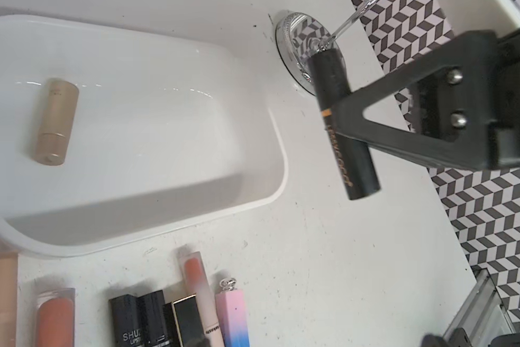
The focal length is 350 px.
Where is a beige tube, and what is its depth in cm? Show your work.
Pixel: (62, 99)
Endpoints: (47, 165), (65, 81)
Size in the image = sqrt((65 - 47)^2 + (165 - 81)^2) = 86 px
Physical size ≈ 7.0 cm
Depth = focal length * physical size / size in the image = 350 * 7.0 / 86 = 28.5 cm
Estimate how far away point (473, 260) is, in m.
0.804
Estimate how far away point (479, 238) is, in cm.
78.6
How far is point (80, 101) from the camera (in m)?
0.329
